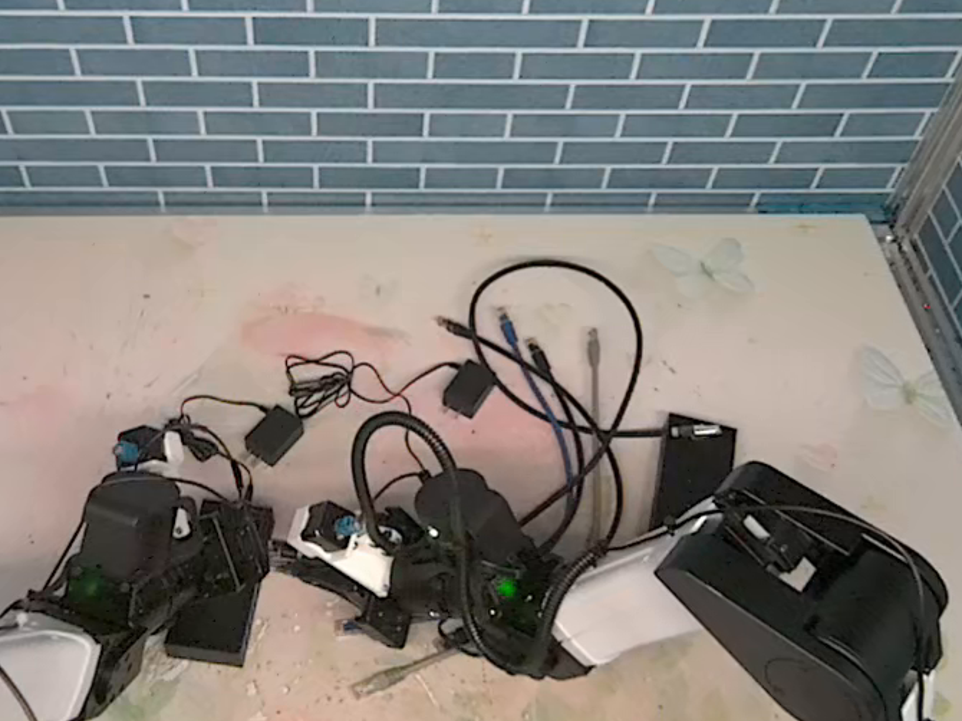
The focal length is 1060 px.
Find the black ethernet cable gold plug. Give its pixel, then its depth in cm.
(474, 336), 111.6 cm
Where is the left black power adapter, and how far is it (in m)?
(279, 433), 1.030 m
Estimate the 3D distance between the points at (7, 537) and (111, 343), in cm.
23.6
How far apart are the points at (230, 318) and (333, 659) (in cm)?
39.8
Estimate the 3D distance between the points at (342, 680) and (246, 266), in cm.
48.2
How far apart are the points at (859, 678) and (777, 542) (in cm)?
10.0
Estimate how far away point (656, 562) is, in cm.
56.6
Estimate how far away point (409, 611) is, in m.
0.850
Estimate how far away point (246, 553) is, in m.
0.853
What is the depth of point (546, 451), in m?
1.036
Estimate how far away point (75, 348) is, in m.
1.122
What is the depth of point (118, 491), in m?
0.741
